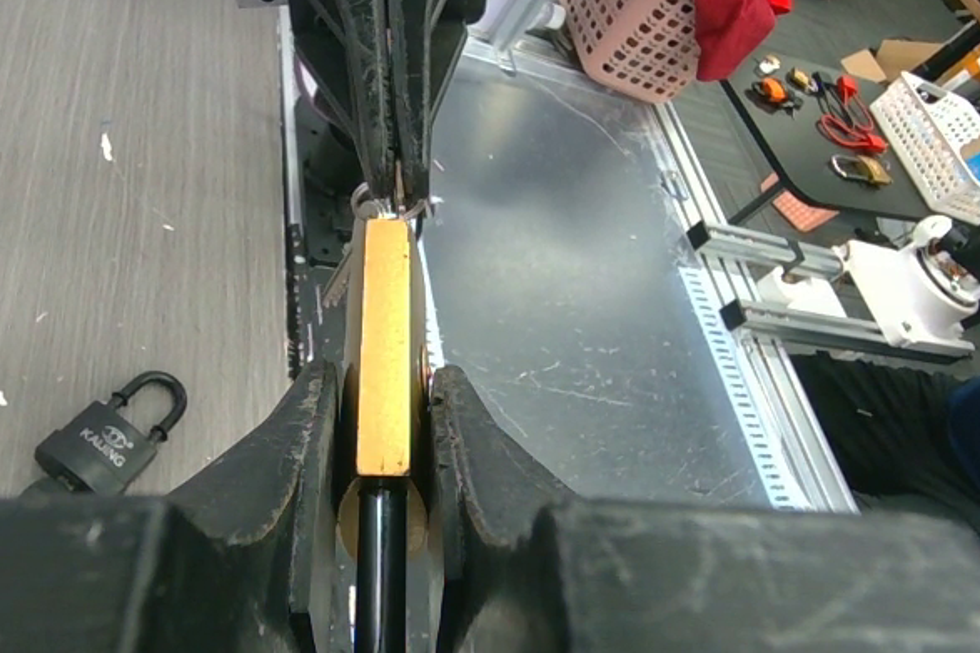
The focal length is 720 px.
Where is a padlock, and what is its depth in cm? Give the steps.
Pixel: (94, 455)
Endpoints: (83, 411), (133, 478)
Size in pixels = √((133 − 83)² + (478 − 411)²) = 84 px
True size ≈ 5.3 cm
Depth = focal length × true size / size in pixels = 720 × 5.3 / 84 = 45.4 cm
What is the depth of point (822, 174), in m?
1.171
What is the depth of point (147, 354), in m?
0.512
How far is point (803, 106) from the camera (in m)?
1.289
